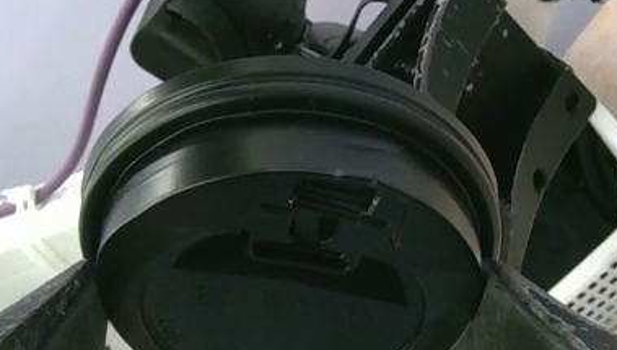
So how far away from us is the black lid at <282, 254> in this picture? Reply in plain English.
I'd estimate 0.131 m.
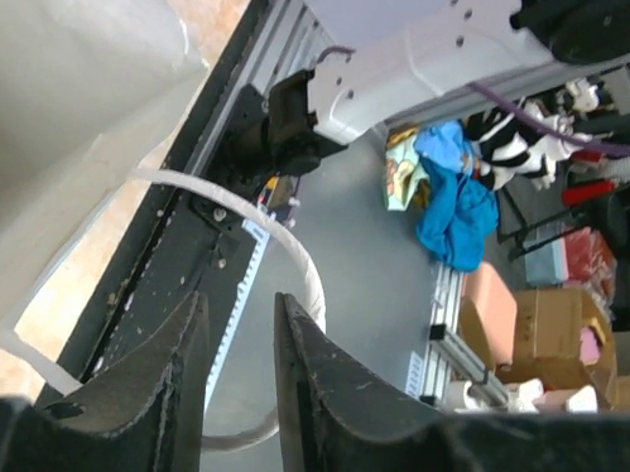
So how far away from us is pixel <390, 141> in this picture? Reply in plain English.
I'd estimate 0.904 m.
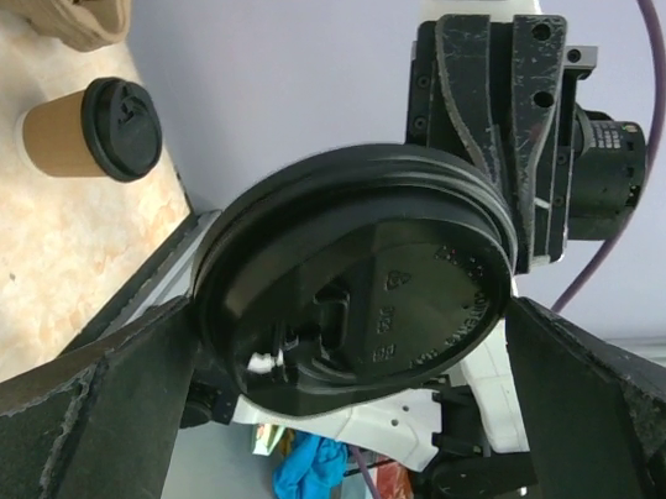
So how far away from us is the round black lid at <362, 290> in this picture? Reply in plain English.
I'd estimate 0.127 m.
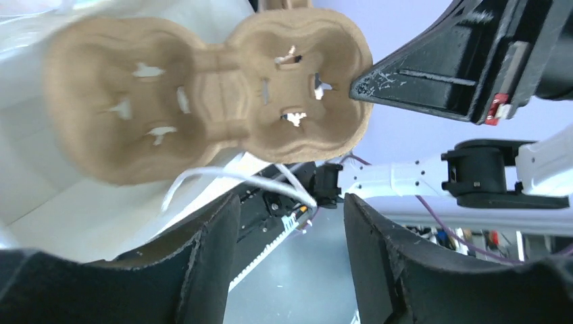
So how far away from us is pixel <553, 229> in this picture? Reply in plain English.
I'd estimate 0.639 m.
